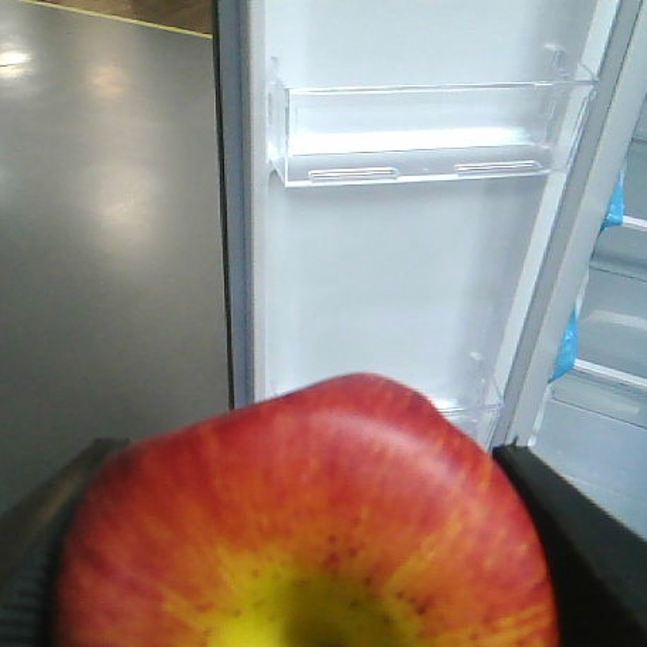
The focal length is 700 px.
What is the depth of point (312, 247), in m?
0.73
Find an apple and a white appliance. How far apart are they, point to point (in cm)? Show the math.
Apple: pixel (321, 531), depth ≈ 8.5 cm
White appliance: pixel (424, 152), depth ≈ 65.8 cm
Offset across the image ≈ 20.9 cm
Depth offset = 65.8 − 8.5 = 57.3 cm
Total distance = √(offset across the image² + depth offset²) = √(20.9² + 57.3²) = 61.0 cm
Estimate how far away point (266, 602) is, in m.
0.08
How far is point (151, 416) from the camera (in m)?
1.83
